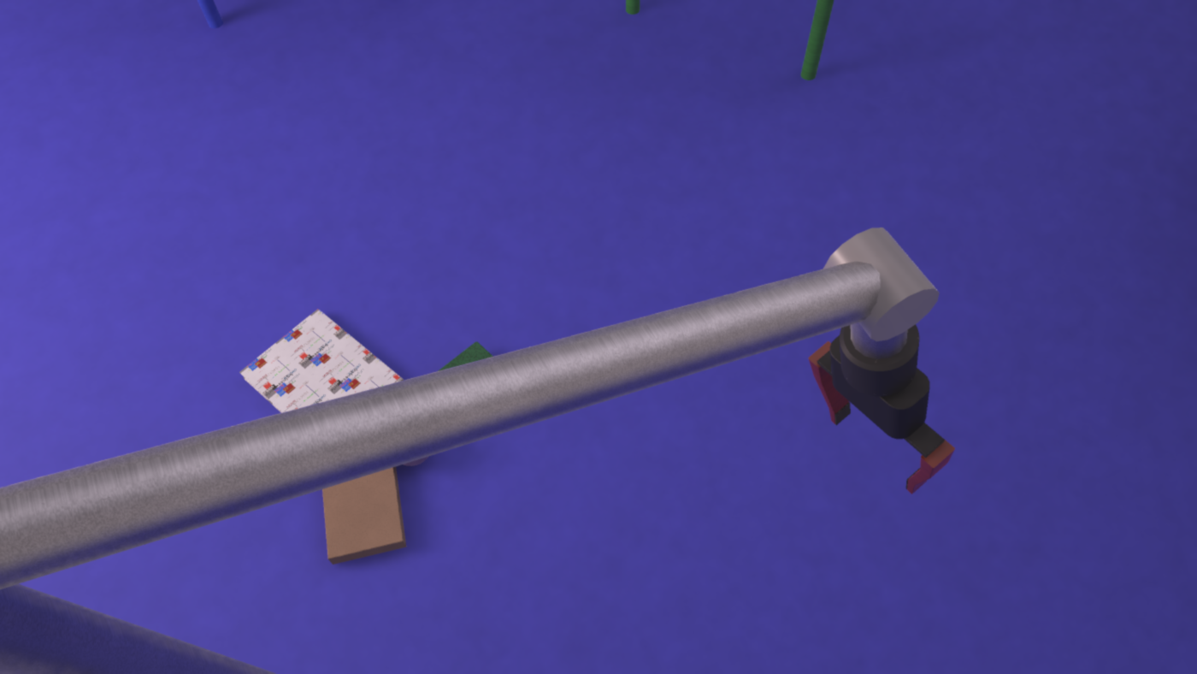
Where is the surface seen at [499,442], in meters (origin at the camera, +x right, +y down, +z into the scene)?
(-0.140, 0.150, 1.247)

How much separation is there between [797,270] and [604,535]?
535mm

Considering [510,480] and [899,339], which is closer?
[899,339]

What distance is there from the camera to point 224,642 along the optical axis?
1.10 metres

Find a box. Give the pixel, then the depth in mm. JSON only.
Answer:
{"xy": [363, 517], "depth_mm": 1165}

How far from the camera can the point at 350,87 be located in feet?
5.42

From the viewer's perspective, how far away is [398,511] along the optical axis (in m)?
1.17

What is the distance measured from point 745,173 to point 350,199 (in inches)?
26.74

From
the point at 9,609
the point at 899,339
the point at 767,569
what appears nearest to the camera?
the point at 9,609

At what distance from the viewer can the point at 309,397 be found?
1.27 metres

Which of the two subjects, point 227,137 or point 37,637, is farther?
point 227,137

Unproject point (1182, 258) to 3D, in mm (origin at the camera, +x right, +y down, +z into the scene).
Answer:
(931, -125, 1403)

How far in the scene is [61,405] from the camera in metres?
1.29

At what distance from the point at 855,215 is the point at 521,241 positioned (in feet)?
1.82

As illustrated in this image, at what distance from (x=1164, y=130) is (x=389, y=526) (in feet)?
4.82

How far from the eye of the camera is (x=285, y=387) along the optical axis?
1.28 m

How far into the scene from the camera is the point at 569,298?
1.38m

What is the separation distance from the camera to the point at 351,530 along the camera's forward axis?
45.47 inches
